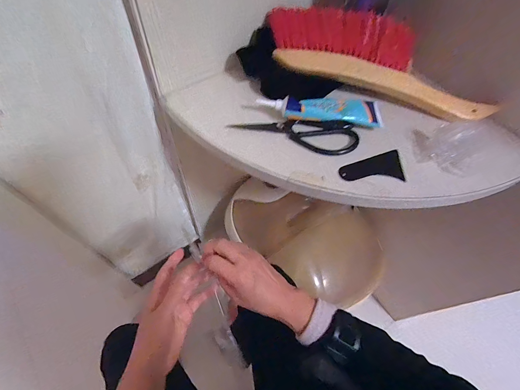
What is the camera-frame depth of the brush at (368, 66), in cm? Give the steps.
Edge pixels: (272, 33), (498, 106)
Physical span parallel to the image plane ≈ 37.2 cm
Span in the image = √((498 - 272)² + (106 - 33)²) = 237 px
Focal length ≈ 280 px
Depth = focal length × physical span / span in the image = 280 × 37.2 / 237 = 43.9 cm
